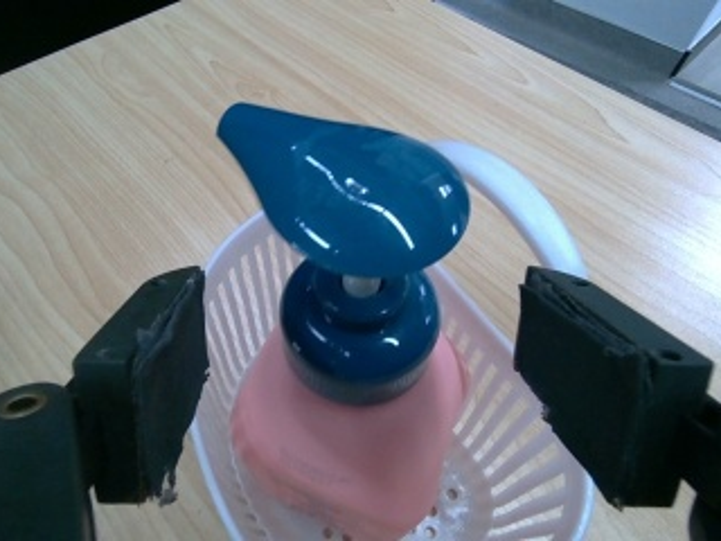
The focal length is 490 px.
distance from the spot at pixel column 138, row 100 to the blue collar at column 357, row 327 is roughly 33.7 cm
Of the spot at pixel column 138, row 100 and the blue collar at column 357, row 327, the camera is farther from the spot at pixel column 138, row 100.
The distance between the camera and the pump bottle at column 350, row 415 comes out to 12.3 cm.
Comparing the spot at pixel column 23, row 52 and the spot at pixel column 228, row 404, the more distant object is the spot at pixel column 23, row 52.
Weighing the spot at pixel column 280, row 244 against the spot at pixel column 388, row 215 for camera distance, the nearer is the spot at pixel column 388, row 215.
